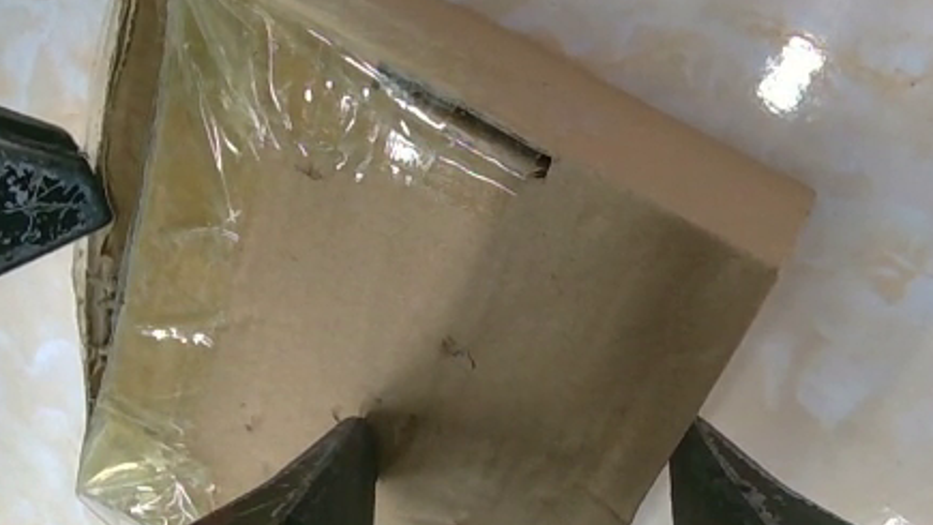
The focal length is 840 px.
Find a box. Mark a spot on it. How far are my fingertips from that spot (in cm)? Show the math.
Where the fingertips would meet: pixel (529, 434), depth: about 14.9 cm
Box: pixel (395, 217), depth: about 13.1 cm
Ahead = object depth - fingertip depth = 13.1 - 14.9 = -1.8 cm
Right of the fingertips: about -2.0 cm
Down from the fingertips: about -3.6 cm
Distance = sqrt(ahead^2 + right^2 + down^2) = sqrt((-1.8)^2 + (-2.0)^2 + (-3.6)^2) = 4.5 cm
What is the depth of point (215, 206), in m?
0.142
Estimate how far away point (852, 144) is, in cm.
15.9
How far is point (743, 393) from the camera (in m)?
0.182
